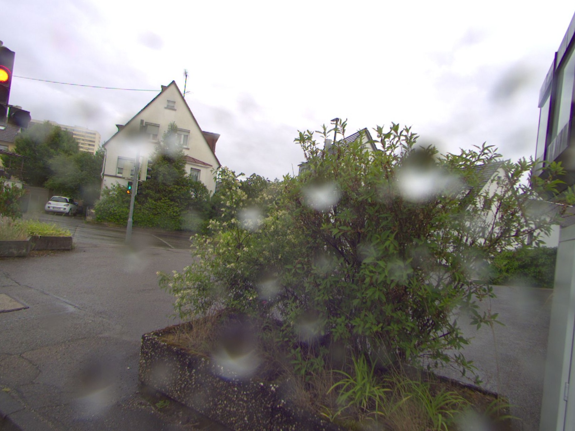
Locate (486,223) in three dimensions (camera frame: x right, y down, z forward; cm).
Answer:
(132, 5, 238)

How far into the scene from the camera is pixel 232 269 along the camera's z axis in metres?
8.86

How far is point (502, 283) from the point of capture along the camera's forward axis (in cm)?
227

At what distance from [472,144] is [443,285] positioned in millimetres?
1029

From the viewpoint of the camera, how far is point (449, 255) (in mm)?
2120

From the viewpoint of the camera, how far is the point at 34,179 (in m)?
37.0

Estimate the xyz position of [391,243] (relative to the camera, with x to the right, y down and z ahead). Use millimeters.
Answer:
(593, 155, 2040)

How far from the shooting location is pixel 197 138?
91.8ft

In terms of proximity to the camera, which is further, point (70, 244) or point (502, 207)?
point (70, 244)

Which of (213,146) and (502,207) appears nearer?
(502,207)

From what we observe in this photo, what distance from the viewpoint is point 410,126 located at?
7.01ft

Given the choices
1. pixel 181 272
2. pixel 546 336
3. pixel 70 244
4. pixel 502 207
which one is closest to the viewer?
pixel 502 207

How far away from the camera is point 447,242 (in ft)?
6.51

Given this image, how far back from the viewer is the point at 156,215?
24.1 m

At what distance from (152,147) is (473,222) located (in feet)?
90.6

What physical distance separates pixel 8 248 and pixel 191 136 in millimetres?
22229

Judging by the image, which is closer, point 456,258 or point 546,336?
point 456,258

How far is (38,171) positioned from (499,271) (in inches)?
1699

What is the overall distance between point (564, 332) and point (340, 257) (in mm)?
5613

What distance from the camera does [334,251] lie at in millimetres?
2615

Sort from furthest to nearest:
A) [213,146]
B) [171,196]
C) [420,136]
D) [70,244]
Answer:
[213,146] → [171,196] → [70,244] → [420,136]

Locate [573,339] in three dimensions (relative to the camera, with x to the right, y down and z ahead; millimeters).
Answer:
(4420, 1850, 5500)

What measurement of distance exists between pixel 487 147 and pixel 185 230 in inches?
936
